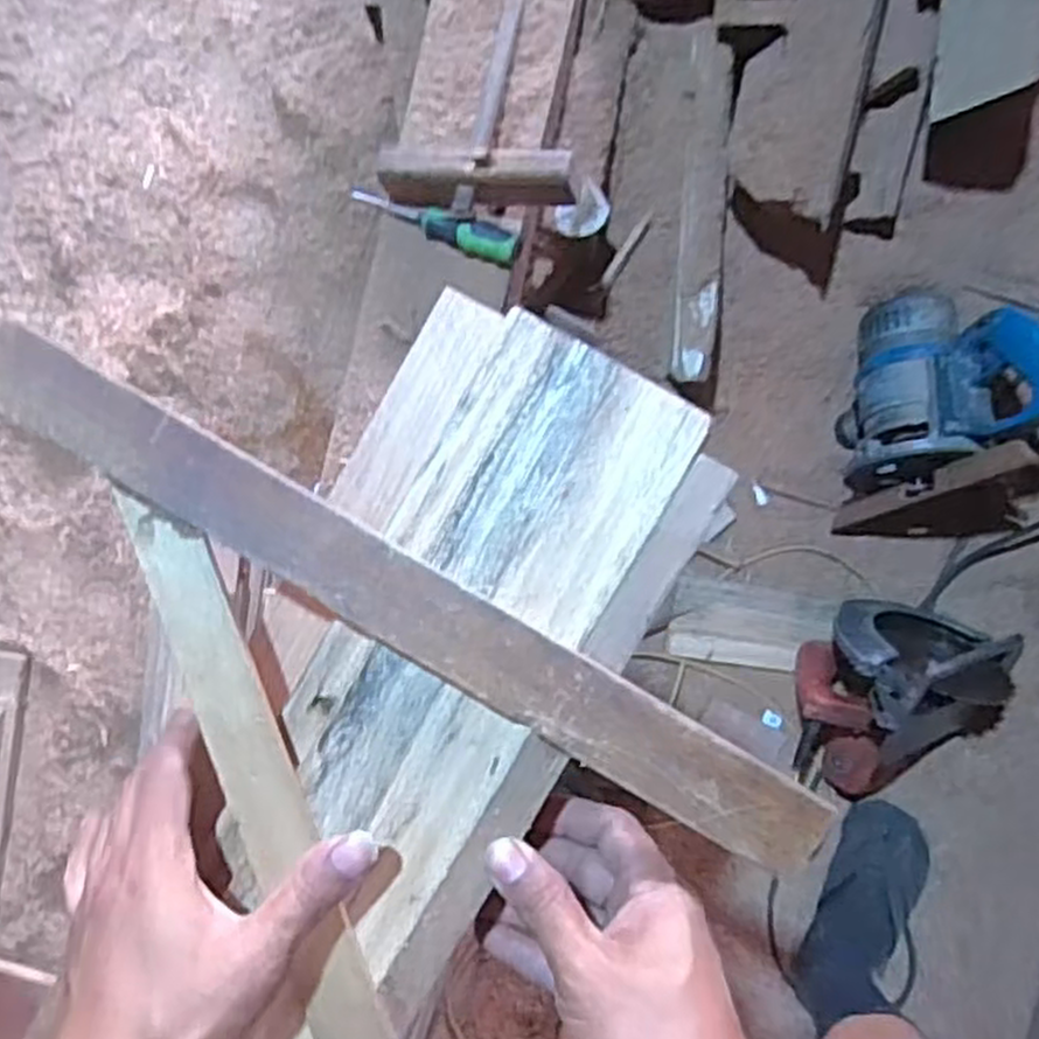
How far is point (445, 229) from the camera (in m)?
0.91
